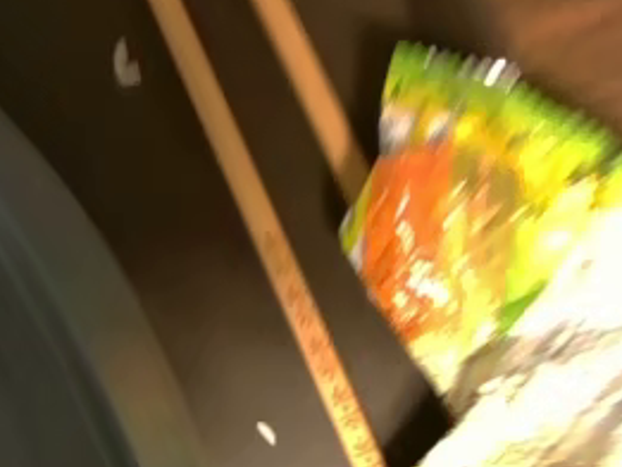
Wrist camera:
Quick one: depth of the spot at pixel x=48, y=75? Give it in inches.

7.5

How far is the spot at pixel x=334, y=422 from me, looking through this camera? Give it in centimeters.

18.4

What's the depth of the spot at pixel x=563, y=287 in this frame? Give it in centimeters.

16.2

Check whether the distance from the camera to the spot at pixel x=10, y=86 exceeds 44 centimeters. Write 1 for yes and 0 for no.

0

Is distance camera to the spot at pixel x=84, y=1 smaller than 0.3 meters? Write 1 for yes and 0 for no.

1

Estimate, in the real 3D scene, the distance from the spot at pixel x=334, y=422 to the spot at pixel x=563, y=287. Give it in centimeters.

6.0

